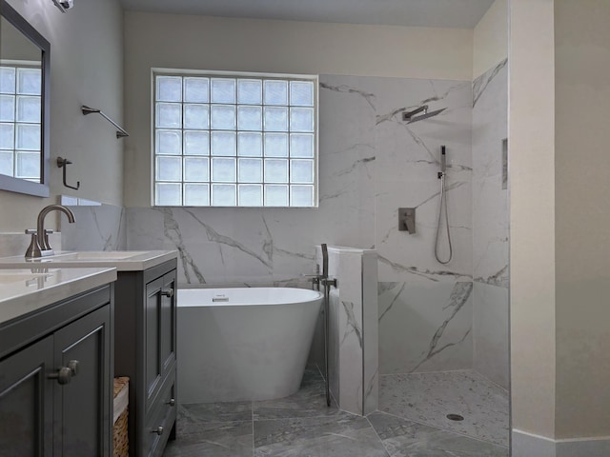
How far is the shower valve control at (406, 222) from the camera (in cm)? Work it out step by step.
Edge pixels: (410, 207), (410, 234)
Real size: about 21.1 cm
Apparent size = 234 - 207 = 27 px
Focal length: about 450 px
Distance from the camera = focal length * real size / apparent size = 450 * 21.1 / 27 = 351.7 cm
